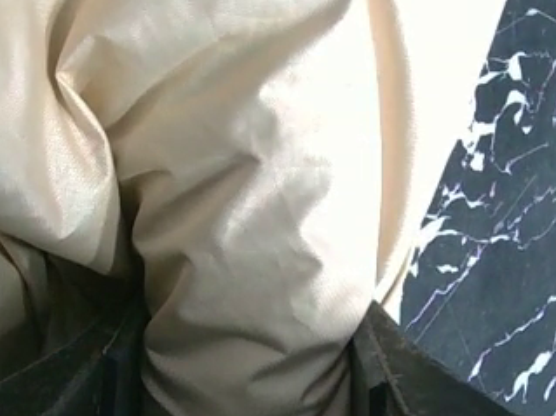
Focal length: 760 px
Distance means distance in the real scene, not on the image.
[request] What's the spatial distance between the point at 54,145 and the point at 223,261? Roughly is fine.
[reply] 3 centimetres
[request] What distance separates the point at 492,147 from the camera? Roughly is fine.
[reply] 25 centimetres
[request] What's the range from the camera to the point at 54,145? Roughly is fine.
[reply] 10 centimetres
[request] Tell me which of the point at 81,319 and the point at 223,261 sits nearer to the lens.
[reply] The point at 223,261
